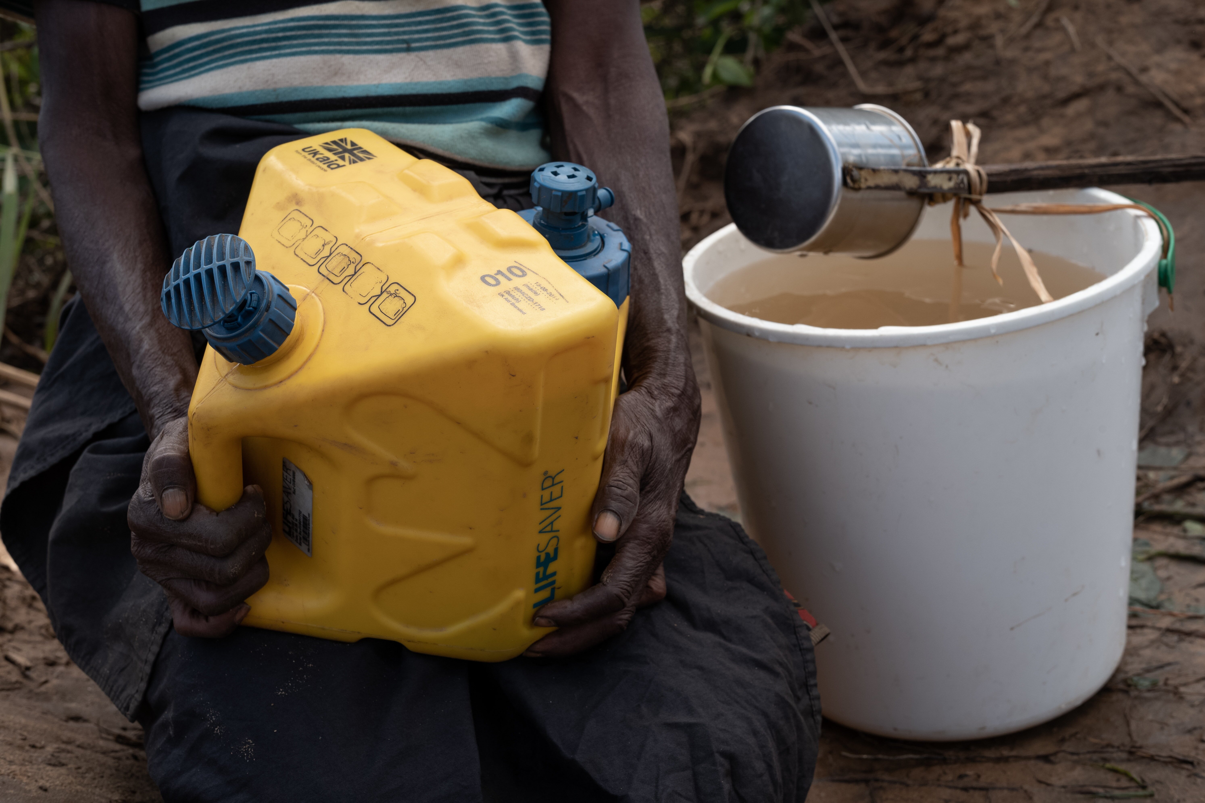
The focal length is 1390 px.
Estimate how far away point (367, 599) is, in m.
0.78
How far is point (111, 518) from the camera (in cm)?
88.0
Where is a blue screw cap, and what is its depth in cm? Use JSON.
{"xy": [580, 225], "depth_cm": 77.2}
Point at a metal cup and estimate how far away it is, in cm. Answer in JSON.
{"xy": [813, 181], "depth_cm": 95.2}
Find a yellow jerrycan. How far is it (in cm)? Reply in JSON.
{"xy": [407, 389], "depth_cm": 69.7}
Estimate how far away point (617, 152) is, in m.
0.98
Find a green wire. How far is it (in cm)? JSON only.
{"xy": [1166, 248], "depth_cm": 99.1}
